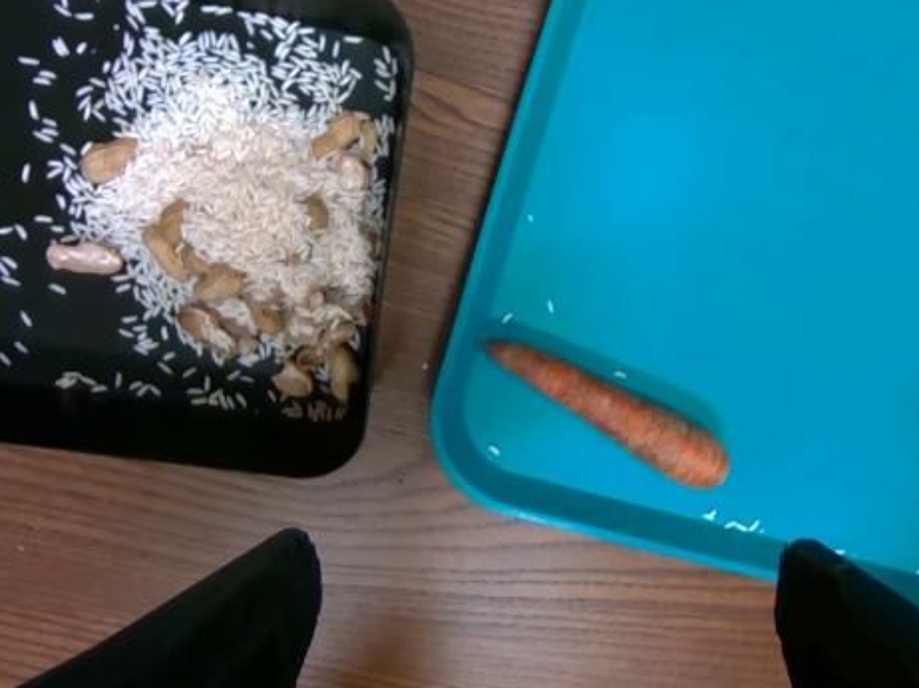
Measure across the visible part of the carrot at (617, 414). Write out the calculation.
Real size ≈ 12.2 cm
Opposite edges: (488, 343), (724, 474)
Size in pixels = √((724 - 488)² + (474 - 343)²) = 270 px
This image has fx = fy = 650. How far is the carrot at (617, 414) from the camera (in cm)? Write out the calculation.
Depth = focal length · real size / size in pixels = 650 · 12.2 / 270 = 29.4 cm
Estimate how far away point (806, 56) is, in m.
0.279
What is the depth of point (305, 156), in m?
0.262
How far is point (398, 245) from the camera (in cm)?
28.2
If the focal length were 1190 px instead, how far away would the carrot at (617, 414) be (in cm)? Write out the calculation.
Depth = focal length · real size / size in pixels = 1190 · 12.2 / 270 = 53.8 cm
